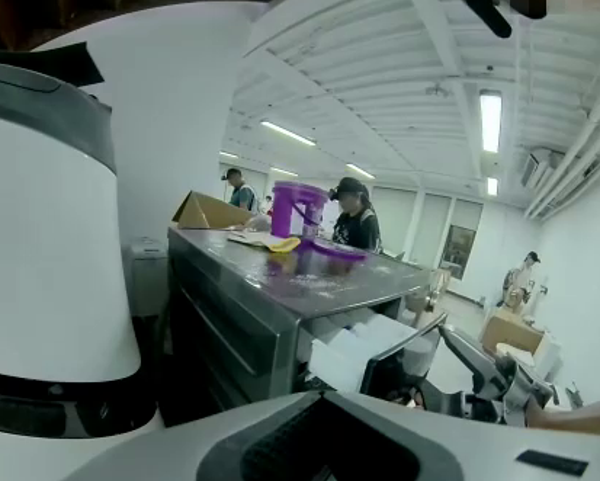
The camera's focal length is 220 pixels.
From the camera's viewpoint, the farther of the spot at pixel (439, 225) and the spot at pixel (313, 99) is the spot at pixel (439, 225).
The depth at the spot at pixel (459, 162) is 3.6 meters.
The spot at pixel (282, 95) has a depth from the camera of 3.1 meters.
Relative to the camera, the spot at pixel (469, 281) is deeper than the spot at pixel (480, 135) by 2.0 meters.
The Euclidean distance from the spot at pixel (459, 162) to the spot at pixel (282, 95) measures 3.3 meters.
The distance from the camera to the spot at pixel (224, 109) is 1.5 meters.
Going straight from the spot at pixel (224, 109) to the spot at pixel (439, 225) covers 5.2 meters.
